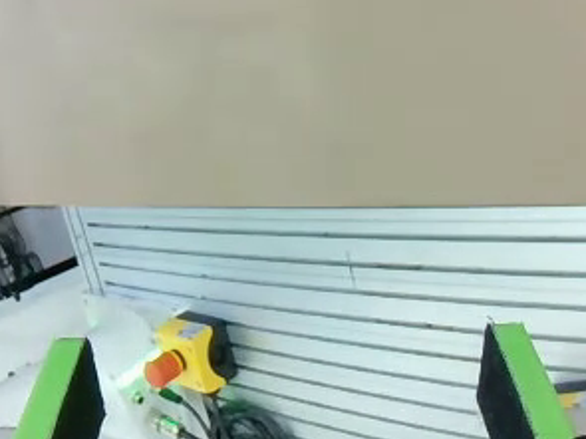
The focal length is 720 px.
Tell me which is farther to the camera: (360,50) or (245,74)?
(245,74)

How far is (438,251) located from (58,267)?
2.808 feet

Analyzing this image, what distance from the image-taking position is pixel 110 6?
0.578 m

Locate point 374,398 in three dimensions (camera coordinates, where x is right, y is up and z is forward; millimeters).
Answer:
(87, -193, 756)

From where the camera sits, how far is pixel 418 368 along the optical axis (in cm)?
69.8

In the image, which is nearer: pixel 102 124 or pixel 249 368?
pixel 102 124

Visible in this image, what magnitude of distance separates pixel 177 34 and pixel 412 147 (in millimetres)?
213

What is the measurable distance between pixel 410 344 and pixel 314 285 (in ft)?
0.393

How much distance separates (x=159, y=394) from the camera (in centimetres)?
93.8

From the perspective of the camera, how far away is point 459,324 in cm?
64.2

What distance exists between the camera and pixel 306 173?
50.5 centimetres

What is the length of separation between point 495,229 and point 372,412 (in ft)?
0.934

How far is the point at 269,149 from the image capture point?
52.1 cm

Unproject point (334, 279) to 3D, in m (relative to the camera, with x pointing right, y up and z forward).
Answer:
(0.042, -0.060, 0.725)

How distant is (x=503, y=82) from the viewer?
385 millimetres

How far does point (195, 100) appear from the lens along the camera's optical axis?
55.2cm

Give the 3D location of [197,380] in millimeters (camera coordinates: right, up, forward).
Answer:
(-113, -195, 852)

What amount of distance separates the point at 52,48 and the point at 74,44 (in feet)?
0.135

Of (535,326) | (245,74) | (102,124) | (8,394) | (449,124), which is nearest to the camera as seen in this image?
(449,124)

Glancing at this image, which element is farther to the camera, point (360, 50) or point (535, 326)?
point (535, 326)

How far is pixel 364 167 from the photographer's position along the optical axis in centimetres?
47.0

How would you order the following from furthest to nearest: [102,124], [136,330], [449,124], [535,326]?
[136,330] → [102,124] → [535,326] → [449,124]

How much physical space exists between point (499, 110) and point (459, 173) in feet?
0.163
